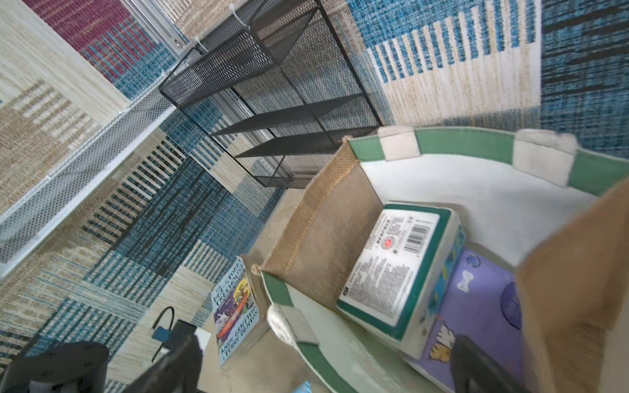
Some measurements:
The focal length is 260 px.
- Can you tell how far the spot at (364, 326) is from the camera in meters?
- 0.257 meters.
- With the spot at (39, 374) as zero, what's the depth of the spot at (183, 181) in meters?
- 0.426 meters.
- whether the spot at (177, 291) is farther from the viewer than the spot at (502, 127)
(Y/N)
- Y.
- Between the spot at (177, 291) and the spot at (501, 176), what's the distance in meters?
- 0.711 meters.
- Less than 0.45 meters between the lens and the spot at (501, 176)? (Y/N)
- Y.
- Estimate depth: the spot at (110, 339). In meters, please.
- 0.567 meters.
- How much is the distance from the spot at (39, 374) to the spot at (364, 326) in meters?
- 0.290 meters.
